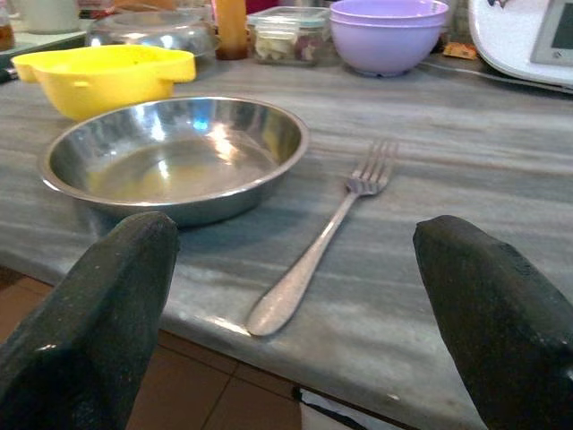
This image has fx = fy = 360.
point (368, 128) depth - 12 inches.
range point (192, 241) to point (289, 101) - 9 inches.
point (363, 408) distance from lens - 5 inches.
distance camera to point (565, 351) - 2 inches.
viewer distance to point (483, 171) - 10 inches.
